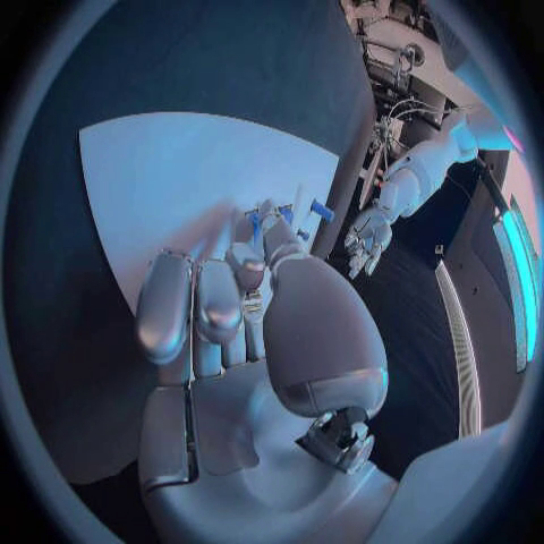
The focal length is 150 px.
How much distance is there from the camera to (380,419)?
1.832ft

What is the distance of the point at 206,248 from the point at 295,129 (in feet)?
0.540

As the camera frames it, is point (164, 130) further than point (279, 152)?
No

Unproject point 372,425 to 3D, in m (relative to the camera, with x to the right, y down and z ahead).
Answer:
(0.547, 0.650, 0.545)

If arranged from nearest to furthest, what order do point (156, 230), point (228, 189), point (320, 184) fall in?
1. point (156, 230)
2. point (228, 189)
3. point (320, 184)

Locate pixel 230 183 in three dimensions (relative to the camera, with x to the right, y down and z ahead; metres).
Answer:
(-0.037, -0.069, 0.138)

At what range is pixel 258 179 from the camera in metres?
0.165

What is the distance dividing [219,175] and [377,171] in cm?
187.2

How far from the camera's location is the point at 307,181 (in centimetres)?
25.6

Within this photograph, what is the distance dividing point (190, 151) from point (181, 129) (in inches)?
0.61

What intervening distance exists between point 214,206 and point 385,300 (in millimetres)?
1509

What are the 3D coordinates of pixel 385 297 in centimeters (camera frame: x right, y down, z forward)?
(107.2, 18.7, 116.5)

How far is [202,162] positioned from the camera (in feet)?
0.348

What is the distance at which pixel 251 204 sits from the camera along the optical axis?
0.568 ft

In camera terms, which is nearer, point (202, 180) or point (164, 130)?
point (164, 130)

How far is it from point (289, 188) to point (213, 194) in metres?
0.131

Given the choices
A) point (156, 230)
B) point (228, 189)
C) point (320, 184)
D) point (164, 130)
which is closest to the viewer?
point (164, 130)

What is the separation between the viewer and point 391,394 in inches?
25.23

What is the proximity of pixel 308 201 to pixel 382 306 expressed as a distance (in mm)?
1242

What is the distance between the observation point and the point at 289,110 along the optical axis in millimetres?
145

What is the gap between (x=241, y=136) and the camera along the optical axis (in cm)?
12.1

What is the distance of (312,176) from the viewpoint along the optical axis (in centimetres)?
26.1

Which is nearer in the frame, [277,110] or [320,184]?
[277,110]
